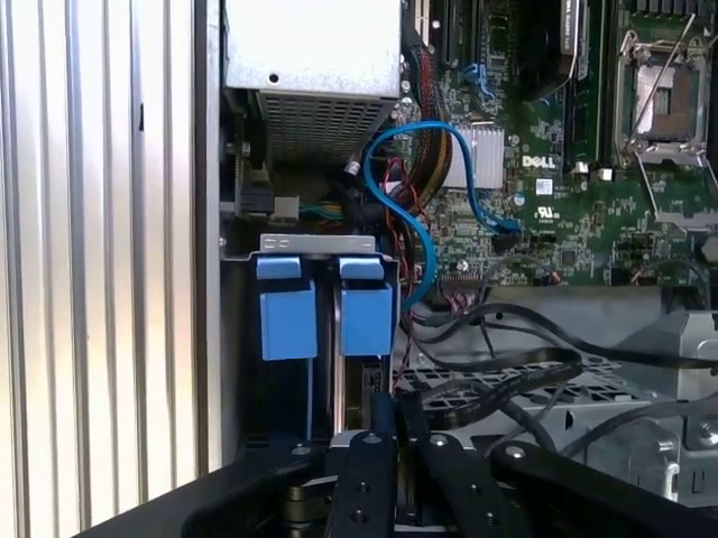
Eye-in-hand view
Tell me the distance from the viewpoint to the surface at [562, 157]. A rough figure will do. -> About 329 mm
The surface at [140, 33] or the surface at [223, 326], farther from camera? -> The surface at [140, 33]
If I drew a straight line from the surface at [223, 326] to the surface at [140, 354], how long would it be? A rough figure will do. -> About 184 mm
